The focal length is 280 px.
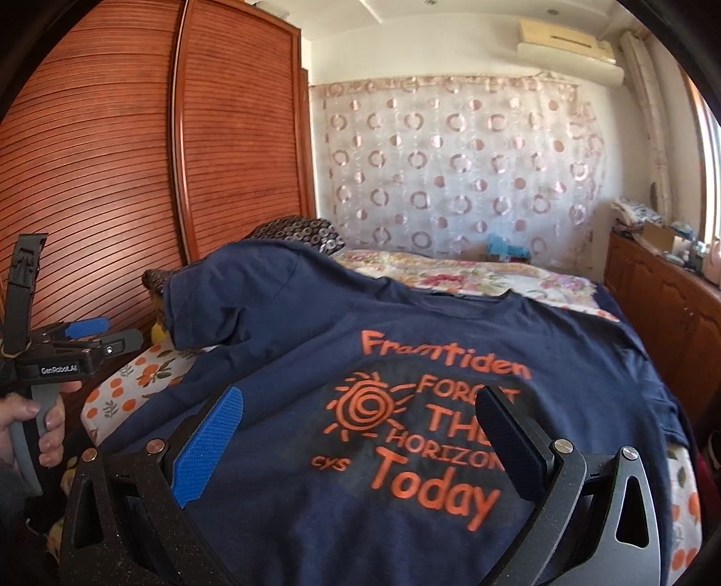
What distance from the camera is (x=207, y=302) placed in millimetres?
339

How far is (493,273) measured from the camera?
1.228 metres

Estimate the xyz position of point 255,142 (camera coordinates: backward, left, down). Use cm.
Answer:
(-95.9, 43.0, -68.2)

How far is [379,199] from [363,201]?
132mm

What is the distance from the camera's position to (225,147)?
0.833 m

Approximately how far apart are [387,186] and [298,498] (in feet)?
7.075

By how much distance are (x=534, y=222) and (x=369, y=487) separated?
206.0cm

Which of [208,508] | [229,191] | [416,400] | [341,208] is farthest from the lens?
[341,208]

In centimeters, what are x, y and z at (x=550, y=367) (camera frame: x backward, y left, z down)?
(-27.4, -23.1, 7.3)

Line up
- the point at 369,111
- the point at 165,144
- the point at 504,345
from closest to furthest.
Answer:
the point at 504,345 → the point at 165,144 → the point at 369,111

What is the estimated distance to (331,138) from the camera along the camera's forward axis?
6.525ft

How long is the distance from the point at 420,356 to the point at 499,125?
1.976 m

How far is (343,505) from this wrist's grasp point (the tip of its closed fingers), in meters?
0.115

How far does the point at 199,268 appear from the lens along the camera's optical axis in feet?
1.193

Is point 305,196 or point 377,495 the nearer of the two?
point 377,495

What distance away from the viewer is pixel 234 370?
0.991 feet

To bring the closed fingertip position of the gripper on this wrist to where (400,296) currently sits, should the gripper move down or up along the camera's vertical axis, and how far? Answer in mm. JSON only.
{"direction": "up", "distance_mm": 53}

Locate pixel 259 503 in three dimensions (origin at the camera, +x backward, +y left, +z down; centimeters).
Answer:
(-16.1, 7.5, 14.8)

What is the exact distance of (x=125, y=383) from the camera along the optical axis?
0.280 meters

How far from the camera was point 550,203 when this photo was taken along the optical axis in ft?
5.021

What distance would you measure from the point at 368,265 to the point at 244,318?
1117 millimetres

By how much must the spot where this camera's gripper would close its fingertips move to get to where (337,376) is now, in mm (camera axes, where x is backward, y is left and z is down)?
(-168, 25, 39)

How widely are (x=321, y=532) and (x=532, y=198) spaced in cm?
212.2

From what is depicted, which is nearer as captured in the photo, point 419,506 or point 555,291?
point 419,506

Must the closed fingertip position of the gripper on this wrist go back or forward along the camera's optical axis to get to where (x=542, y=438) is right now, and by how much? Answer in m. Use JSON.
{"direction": "back", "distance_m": 0.064}

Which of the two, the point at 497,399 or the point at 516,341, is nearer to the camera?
the point at 497,399

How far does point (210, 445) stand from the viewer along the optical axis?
0.076m
